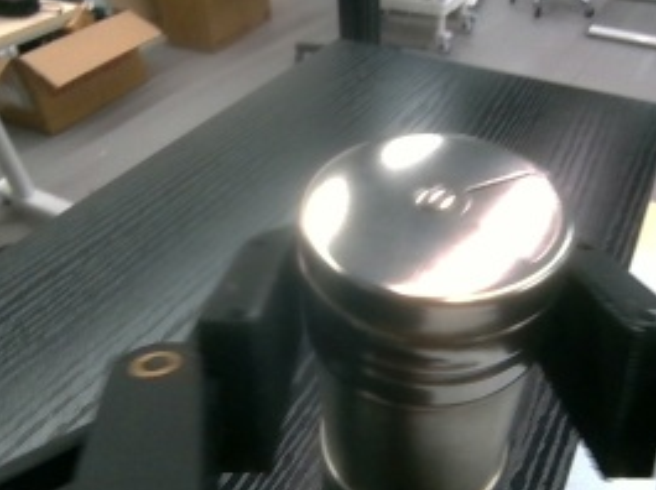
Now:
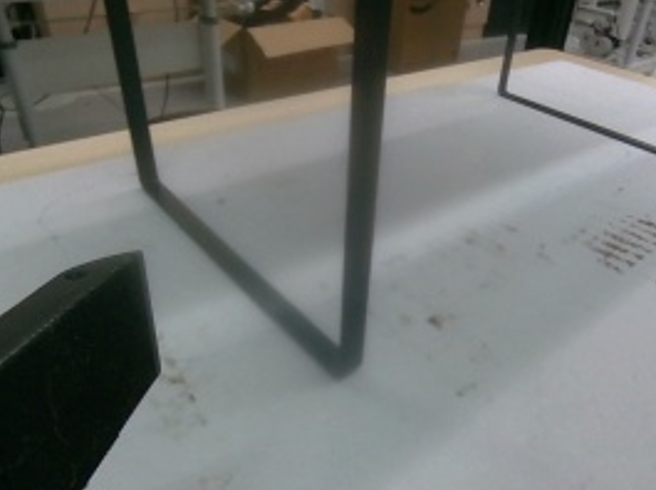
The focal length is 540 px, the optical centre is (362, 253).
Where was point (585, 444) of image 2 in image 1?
out of view
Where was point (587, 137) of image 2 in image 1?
hidden
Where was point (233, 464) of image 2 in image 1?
out of view
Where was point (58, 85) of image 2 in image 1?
out of view
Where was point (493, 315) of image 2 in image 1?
out of view
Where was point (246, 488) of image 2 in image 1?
out of view
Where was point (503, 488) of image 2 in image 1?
out of view
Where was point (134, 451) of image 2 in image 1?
out of view
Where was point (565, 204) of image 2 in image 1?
out of view
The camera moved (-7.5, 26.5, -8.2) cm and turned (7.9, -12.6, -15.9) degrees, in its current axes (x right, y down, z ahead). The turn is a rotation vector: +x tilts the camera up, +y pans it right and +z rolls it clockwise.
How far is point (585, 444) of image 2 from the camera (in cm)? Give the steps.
In image 1: out of view, so can't triangulate
Depth by eye ≈ 20.1 cm
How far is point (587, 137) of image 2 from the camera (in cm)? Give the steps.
In image 1: hidden, so can't triangulate
Depth by eye ≈ 45.5 cm
